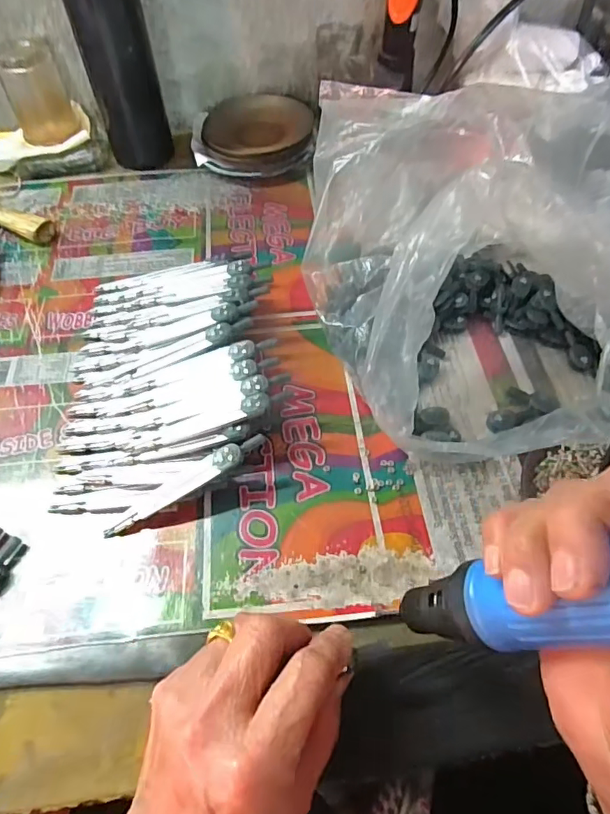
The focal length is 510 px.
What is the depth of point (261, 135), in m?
0.538
